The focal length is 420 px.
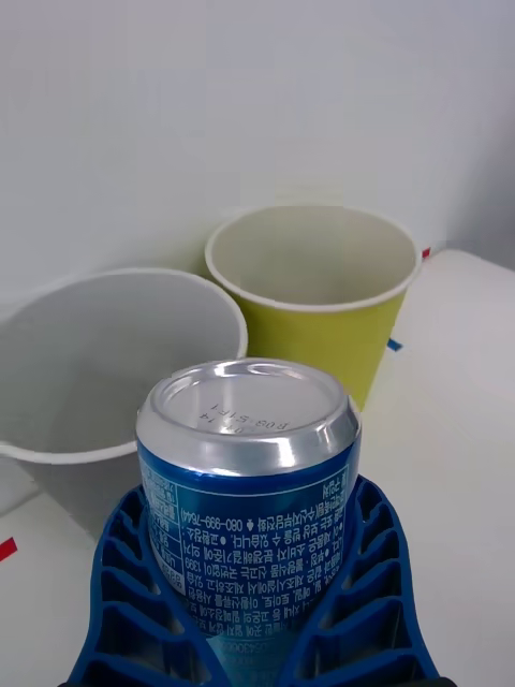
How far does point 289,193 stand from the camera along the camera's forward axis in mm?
498

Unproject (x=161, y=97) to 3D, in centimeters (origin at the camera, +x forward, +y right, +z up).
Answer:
(35.7, -8.1, 21.2)

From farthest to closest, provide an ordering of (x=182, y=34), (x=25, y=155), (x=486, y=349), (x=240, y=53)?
(x=486, y=349) → (x=240, y=53) → (x=182, y=34) → (x=25, y=155)

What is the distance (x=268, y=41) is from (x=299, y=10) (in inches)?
1.75

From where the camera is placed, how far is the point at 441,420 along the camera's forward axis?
1.685 feet

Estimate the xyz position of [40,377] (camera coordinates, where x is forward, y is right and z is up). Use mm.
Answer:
(372, -191, -28)

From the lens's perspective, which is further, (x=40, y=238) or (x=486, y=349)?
(x=486, y=349)

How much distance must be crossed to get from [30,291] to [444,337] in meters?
0.540

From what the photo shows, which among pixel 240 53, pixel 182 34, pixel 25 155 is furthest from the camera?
pixel 240 53

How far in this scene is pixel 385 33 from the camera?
47.5cm

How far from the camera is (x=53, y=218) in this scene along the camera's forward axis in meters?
0.345

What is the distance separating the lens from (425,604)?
14.60 inches

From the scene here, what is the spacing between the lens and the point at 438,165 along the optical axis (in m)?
0.663

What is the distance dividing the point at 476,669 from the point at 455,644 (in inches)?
0.77

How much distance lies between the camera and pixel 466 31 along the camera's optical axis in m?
0.560

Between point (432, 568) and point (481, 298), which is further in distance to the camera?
point (481, 298)

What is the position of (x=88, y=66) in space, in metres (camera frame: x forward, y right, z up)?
(0.312, -0.125, 0.209)

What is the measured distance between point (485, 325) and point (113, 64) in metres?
0.584

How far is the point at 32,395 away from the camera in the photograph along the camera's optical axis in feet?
1.198

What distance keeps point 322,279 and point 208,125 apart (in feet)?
0.767

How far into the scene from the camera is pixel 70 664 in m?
0.350

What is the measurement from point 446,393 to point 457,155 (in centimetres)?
40.9

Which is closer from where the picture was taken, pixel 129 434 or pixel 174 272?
pixel 174 272
